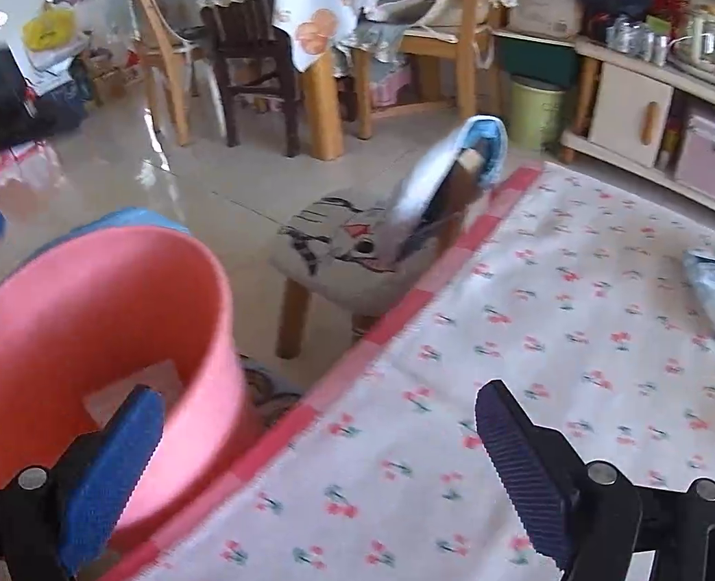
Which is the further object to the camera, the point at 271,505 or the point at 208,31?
the point at 208,31

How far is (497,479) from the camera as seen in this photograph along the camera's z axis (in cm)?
18.6

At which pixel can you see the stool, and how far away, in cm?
[340, 253], 61.8 cm

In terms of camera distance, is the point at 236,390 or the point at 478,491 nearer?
the point at 478,491

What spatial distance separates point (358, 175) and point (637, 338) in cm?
118.1

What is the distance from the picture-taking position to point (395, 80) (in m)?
1.638

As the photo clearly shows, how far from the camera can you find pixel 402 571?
157 millimetres

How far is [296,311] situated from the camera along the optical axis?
73.3cm

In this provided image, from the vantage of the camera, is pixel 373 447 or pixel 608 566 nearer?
pixel 608 566

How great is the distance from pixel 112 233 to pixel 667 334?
1.345 ft

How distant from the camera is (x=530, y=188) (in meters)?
0.377

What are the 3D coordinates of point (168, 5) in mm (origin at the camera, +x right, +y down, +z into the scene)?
(-758, -1179, 1325)

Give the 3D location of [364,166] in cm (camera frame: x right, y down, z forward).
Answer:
(2.6, -41.2, 137.0)

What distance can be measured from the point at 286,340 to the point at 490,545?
0.657m

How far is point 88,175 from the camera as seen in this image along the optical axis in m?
1.604

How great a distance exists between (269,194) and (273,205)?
66 mm

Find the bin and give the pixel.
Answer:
(81, 340)

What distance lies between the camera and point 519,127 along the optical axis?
1403 millimetres

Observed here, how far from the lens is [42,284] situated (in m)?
0.258
